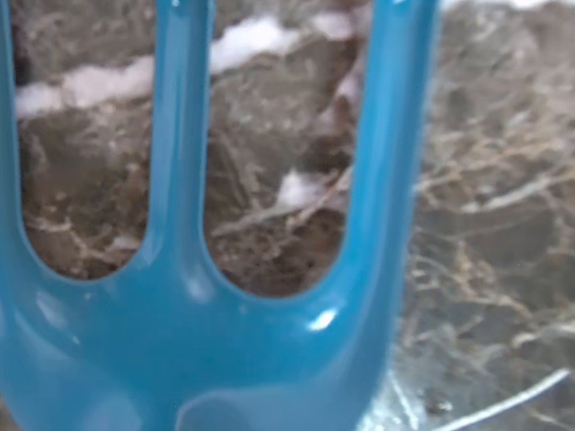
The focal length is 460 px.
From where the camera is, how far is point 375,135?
81mm

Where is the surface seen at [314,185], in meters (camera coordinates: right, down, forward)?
(0.004, -0.005, 0.083)

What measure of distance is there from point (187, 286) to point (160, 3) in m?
0.043

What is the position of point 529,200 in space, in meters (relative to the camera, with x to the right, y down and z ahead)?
(0.038, -0.002, 0.092)

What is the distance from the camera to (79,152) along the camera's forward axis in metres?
0.072

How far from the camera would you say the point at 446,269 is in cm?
9.1

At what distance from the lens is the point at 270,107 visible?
7.9 cm

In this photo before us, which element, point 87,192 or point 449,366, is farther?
point 449,366

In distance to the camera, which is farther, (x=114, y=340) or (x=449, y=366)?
(x=449, y=366)

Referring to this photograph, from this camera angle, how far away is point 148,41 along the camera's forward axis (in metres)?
0.072

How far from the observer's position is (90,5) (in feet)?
0.226

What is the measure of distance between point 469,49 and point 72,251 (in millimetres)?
71

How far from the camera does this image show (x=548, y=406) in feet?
0.333

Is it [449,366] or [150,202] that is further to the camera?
[449,366]

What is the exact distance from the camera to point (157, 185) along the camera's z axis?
2.91 inches

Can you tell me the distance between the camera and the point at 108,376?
7.5 centimetres

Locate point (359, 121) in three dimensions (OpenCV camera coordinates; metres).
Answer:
(0.010, -0.014, 0.082)

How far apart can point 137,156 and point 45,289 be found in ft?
0.087

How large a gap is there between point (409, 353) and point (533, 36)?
0.171ft

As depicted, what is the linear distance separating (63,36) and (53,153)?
0.057 feet
